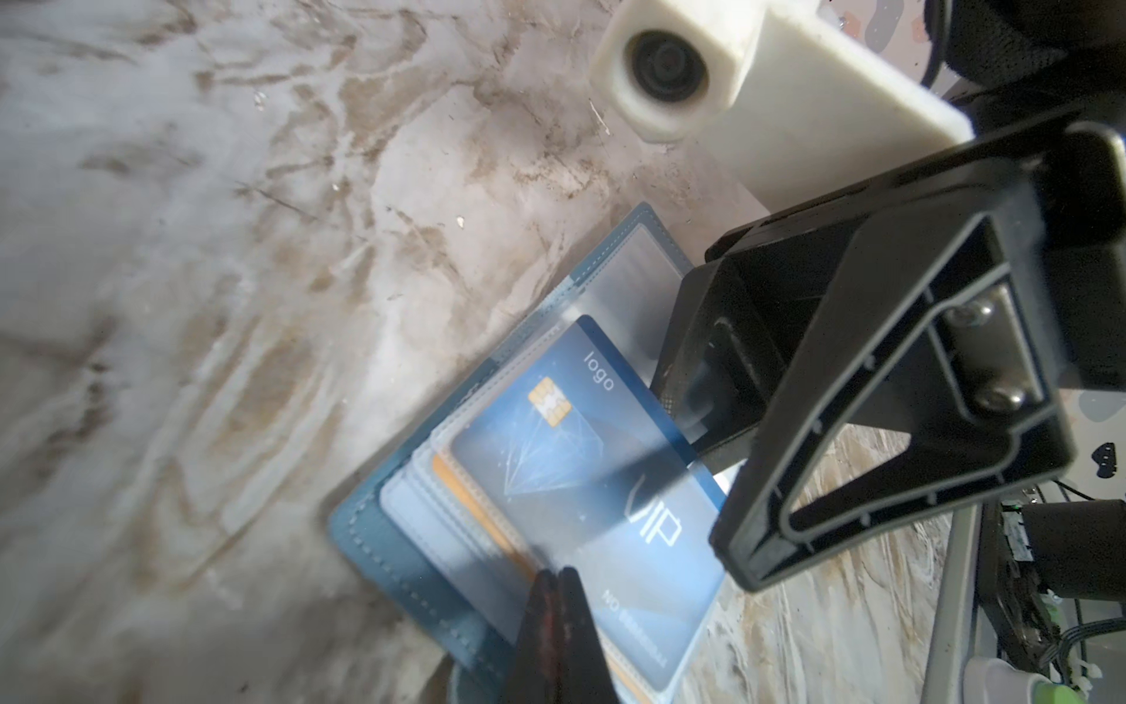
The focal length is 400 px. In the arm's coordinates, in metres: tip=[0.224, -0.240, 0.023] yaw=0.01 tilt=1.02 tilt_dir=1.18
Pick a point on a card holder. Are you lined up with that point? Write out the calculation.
Card holder: at (376, 547)
Where the gripper would land if it went straight down: (534, 588)
Error right in the picture ≈ -0.042 m
Error up in the picture ≈ 0.008 m
Picture right, in the arm's axes = (cos(yaw), sin(yaw)) = (cos(0.01), sin(0.01)) = (1.000, 0.010)
Picture up, in the arm's axes = (-sin(yaw), cos(yaw)) = (-0.010, 1.000)
Move = error right · picture right + error up · picture up = -0.042 · (1.000, 0.010) + 0.008 · (-0.010, 1.000) = (-0.042, 0.008) m
New position = tip + move = (0.224, -0.240) + (-0.042, 0.008) = (0.182, -0.232) m
Length of the move = √((-0.042)² + 0.008²) = 0.043 m
Lined up (within 0.02 m)? 0.043 ≥ 0.02, so no
